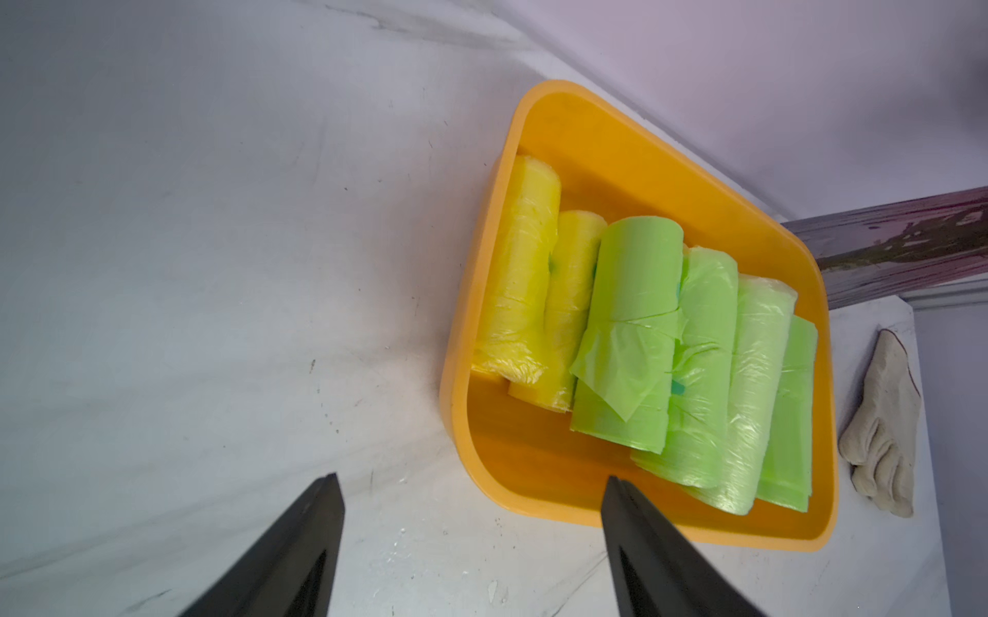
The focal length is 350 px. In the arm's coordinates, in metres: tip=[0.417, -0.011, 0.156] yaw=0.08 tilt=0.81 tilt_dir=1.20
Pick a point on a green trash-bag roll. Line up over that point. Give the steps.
Green trash-bag roll: at (787, 468)
Going straight down, the gripper lands at: (396, 442)
Error right in the picture ≈ 0.249 m
Error up in the picture ≈ -0.019 m
Picture right, in the arm's axes = (cos(yaw), sin(yaw)) = (cos(0.08), sin(0.08)) = (0.997, 0.080)
Picture up, in the arm's axes = (-sin(yaw), cos(yaw)) = (-0.080, 0.997)
Move = error right · picture right + error up · picture up = 0.249 · (0.997, 0.080) + (-0.019) · (-0.080, 0.997) = (0.250, 0.001) m
Goal = tip + move = (0.417, -0.011) + (0.250, 0.001) = (0.667, -0.010) m
Length of the move = √(0.250² + 0.001²) = 0.250 m
Lined up already (within 0.02 m)? 0.250 ≥ 0.02, so no
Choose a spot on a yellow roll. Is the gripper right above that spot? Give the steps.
Yellow roll: at (509, 350)
Going straight down, the gripper lands at: (396, 442)
Error right in the picture ≈ 0.048 m
Error up in the picture ≈ 0.049 m
Picture right, in the arm's axes = (cos(yaw), sin(yaw)) = (cos(0.08), sin(0.08)) = (0.997, 0.080)
Picture up, in the arm's axes = (-sin(yaw), cos(yaw)) = (-0.080, 0.997)
Move = error right · picture right + error up · picture up = 0.048 · (0.997, 0.080) + 0.049 · (-0.080, 0.997) = (0.044, 0.053) m
Goal = tip + move = (0.417, -0.011) + (0.044, 0.053) = (0.461, 0.042) m
Length of the move = √(0.044² + 0.053²) = 0.069 m
Lined up (within 0.02 m)? 0.069 ≥ 0.02, so no
